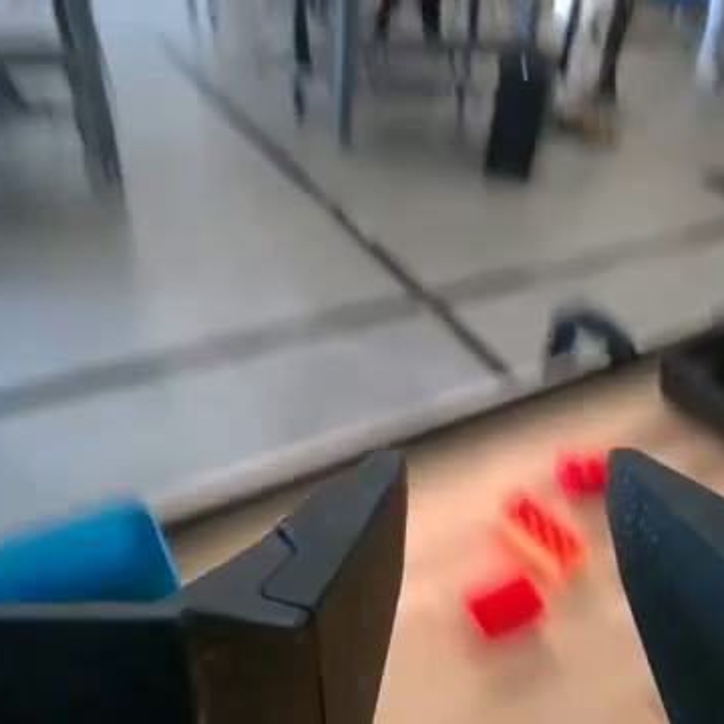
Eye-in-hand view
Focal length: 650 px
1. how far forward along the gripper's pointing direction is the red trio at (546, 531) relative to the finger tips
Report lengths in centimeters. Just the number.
29.8
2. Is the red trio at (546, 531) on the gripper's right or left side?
right
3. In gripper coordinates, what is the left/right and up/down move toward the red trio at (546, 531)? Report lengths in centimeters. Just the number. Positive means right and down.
5.0, 21.2
